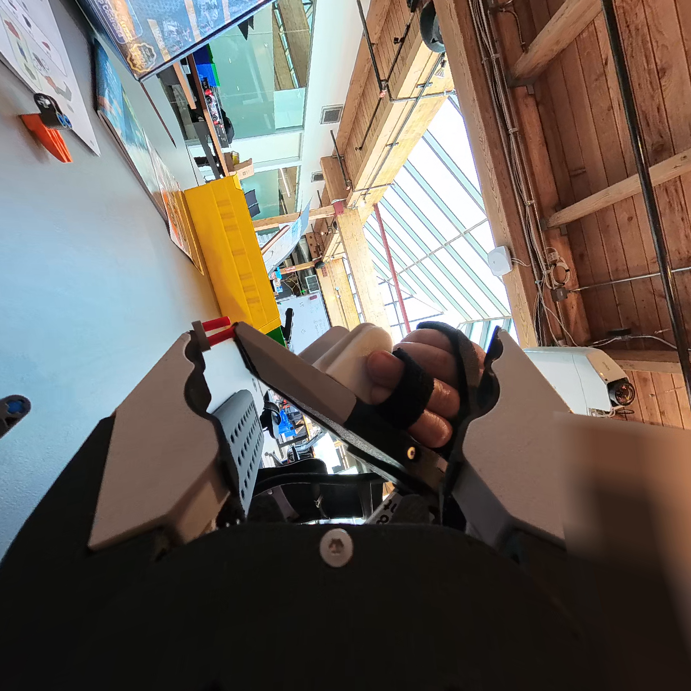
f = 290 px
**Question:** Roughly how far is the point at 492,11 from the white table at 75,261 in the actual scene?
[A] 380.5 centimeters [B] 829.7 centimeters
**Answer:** [A] 380.5 centimeters

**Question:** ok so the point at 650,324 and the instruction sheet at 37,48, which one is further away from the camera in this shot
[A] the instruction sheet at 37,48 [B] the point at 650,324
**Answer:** [B] the point at 650,324

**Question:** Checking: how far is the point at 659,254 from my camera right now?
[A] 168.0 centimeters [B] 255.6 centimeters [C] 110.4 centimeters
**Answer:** [A] 168.0 centimeters

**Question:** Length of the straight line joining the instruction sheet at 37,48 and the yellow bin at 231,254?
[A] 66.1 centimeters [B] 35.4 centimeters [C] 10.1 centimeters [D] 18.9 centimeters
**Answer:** [B] 35.4 centimeters

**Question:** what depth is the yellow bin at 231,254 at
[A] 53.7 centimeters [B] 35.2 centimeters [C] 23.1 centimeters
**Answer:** [A] 53.7 centimeters

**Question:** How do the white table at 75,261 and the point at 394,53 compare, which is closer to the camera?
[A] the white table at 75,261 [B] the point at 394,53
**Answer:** [A] the white table at 75,261

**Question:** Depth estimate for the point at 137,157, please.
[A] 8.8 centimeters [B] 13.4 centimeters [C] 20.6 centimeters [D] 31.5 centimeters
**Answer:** [D] 31.5 centimeters

